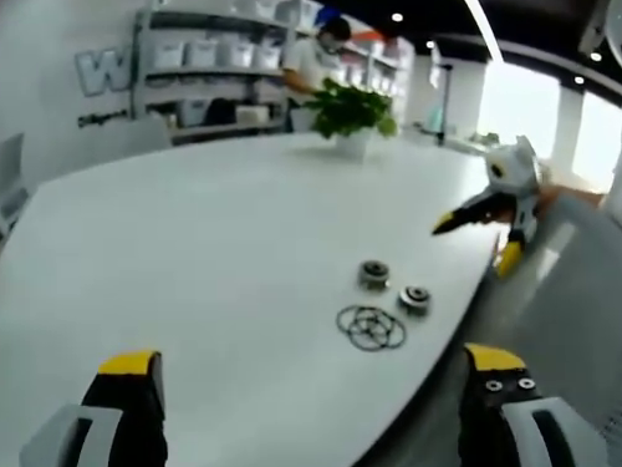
Is the spot at (200, 135) nearer the camera than the spot at (492, 80), or is it the reverse? the spot at (200, 135)
Now find how far the spot at (372, 226) is from the spot at (492, 80). 5.44 metres
Going by depth from the camera, is the spot at (372, 226) the nearer one relative to the spot at (279, 316)? Return a boolean. false
How much distance separates the camera from the spot at (278, 19)? 2.08 metres
Report the depth value at the spot at (222, 249). 0.37 metres
Work out how far the spot at (514, 121) is from the camera's viewpoint. 3.52 metres
